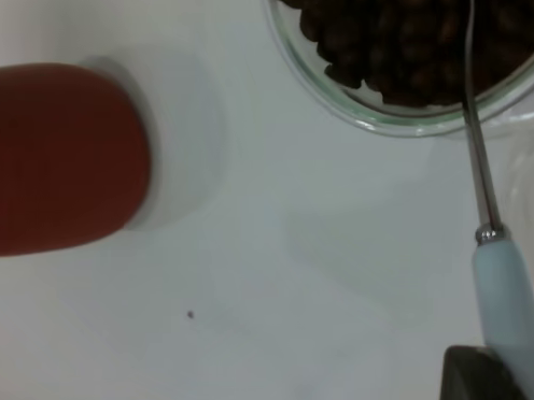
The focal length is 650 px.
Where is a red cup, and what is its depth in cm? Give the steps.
Pixel: (36, 162)
Edge pixels: (20, 65), (44, 250)
Size in pixels = sqrt((44 - 20)^2 + (250 - 65)^2) = 187 px
Physical size: about 8.7 cm
Distance from the camera = focal length * physical size / size in pixels = 650 * 8.7 / 187 = 30.2 cm
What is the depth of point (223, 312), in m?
0.33
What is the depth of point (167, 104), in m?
0.32
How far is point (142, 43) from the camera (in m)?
0.32
